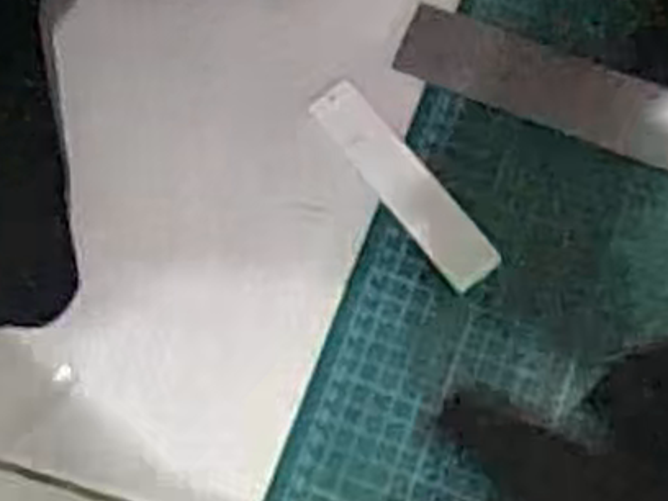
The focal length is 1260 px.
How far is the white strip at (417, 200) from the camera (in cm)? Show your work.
Opposite edges: (323, 92), (484, 280)
Actual size ≈ 11.7 cm
Apparent size = √((484 − 323)² + (280 − 92)²) = 248 px
Depth = focal length × actual size / apparent size = 1260 × 11.7 / 248 = 59.4 cm
